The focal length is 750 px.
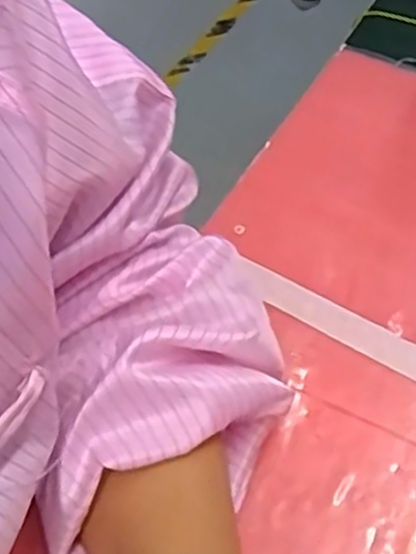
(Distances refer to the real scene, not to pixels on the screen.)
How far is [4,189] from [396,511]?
23.2 centimetres

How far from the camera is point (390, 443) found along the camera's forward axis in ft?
1.18

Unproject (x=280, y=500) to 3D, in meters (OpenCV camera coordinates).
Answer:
(0.033, 0.098, 0.347)

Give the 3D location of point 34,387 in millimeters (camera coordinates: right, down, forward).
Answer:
(-51, 32, 244)

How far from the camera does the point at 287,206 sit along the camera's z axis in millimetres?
456

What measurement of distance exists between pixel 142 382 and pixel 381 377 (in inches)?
5.75

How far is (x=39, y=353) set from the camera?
0.24 metres

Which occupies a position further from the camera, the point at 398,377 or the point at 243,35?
the point at 243,35

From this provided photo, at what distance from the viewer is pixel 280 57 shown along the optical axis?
1938 millimetres

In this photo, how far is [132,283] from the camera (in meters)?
0.33

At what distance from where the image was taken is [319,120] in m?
0.50

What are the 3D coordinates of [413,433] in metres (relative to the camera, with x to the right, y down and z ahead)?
(0.099, 0.074, 0.361)

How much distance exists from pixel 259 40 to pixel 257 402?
5.779 feet

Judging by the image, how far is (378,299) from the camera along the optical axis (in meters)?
0.41

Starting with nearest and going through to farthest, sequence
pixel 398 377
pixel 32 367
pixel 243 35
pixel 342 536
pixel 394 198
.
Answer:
1. pixel 32 367
2. pixel 342 536
3. pixel 398 377
4. pixel 394 198
5. pixel 243 35

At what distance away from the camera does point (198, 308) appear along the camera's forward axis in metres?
0.32

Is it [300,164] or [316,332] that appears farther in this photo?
[300,164]

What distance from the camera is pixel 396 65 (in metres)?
0.53

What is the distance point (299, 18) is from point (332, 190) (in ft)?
5.05

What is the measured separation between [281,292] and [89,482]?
168mm

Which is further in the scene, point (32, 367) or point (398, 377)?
point (398, 377)

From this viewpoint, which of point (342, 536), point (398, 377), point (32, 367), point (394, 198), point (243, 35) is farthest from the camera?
point (243, 35)
